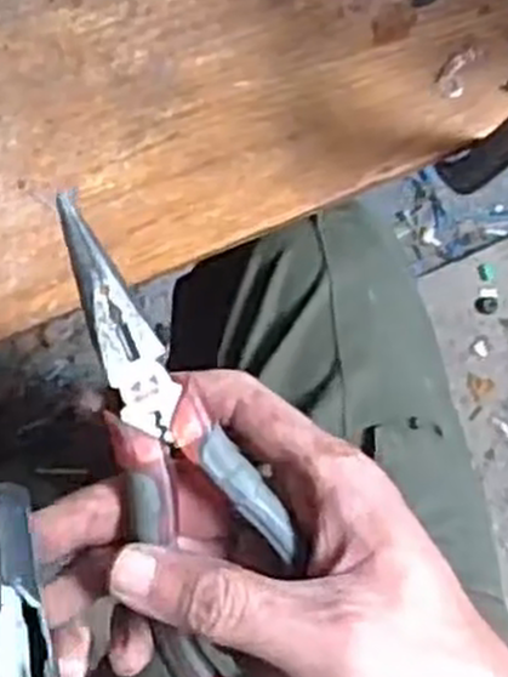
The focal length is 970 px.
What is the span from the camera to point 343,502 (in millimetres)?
284

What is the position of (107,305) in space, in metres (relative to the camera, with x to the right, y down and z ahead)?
(-0.043, -0.010, 0.280)

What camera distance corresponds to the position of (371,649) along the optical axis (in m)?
0.261

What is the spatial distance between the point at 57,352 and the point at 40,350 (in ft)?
0.065

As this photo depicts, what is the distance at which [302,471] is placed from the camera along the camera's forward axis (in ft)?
0.953

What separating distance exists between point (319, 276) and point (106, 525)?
0.275 m

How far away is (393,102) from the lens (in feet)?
1.213

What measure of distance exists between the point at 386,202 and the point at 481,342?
0.648 feet

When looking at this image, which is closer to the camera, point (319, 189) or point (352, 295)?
point (319, 189)

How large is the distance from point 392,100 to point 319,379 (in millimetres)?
189

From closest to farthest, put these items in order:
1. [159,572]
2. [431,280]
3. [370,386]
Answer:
[159,572] < [370,386] < [431,280]

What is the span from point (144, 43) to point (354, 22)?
0.083 m

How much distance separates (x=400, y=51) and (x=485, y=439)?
76.0 centimetres

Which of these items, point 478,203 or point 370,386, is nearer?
point 370,386

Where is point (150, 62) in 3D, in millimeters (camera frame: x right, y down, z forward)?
(-39, -106, 363)

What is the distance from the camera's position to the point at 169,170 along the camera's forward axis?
0.356 metres

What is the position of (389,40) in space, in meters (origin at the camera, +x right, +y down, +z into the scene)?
(0.053, -0.117, 0.377)

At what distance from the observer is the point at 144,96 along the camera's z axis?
14.20 inches

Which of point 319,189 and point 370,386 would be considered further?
point 370,386

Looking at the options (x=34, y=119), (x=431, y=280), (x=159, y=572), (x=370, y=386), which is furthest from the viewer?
(x=431, y=280)

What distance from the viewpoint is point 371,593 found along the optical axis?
27.1 centimetres

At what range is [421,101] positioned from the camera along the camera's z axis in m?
0.374

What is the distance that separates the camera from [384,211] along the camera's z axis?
1.144 m
